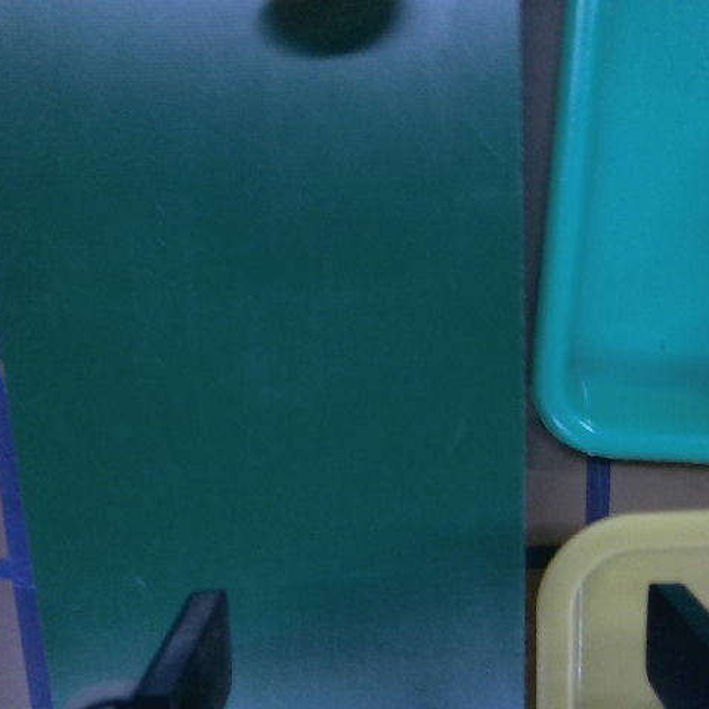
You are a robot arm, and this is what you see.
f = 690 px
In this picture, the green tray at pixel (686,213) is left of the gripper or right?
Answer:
The side of the gripper that the green tray at pixel (686,213) is on is the right.
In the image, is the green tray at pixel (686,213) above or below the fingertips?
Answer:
In the image, the green tray at pixel (686,213) is above the fingertips.
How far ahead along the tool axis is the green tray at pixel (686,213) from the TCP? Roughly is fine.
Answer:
Measured along the approach axis, the fingertips are short of the green tray at pixel (686,213) by 0.11 m.
